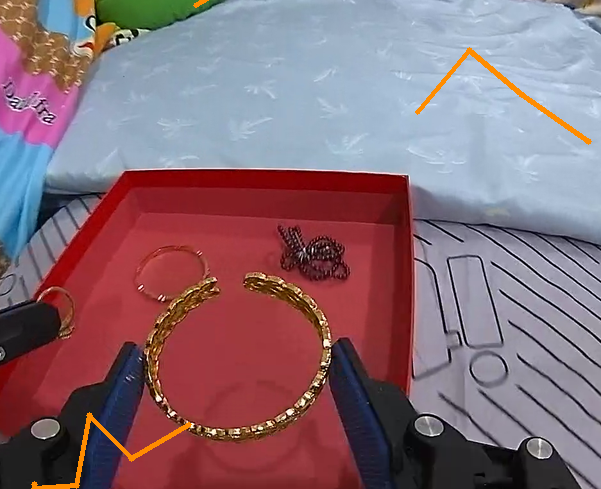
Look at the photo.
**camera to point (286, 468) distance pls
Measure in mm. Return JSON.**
{"result_mm": 187}

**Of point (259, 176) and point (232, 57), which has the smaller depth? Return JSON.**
{"result": "point (259, 176)"}

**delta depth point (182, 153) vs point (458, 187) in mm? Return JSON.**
{"result_mm": 57}

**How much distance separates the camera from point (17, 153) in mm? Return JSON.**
{"result_mm": 378}

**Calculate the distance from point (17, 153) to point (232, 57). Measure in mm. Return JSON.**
{"result_mm": 324}

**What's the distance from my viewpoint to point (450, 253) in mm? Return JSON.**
{"result_mm": 285}

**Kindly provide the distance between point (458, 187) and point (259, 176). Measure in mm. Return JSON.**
{"result_mm": 155}

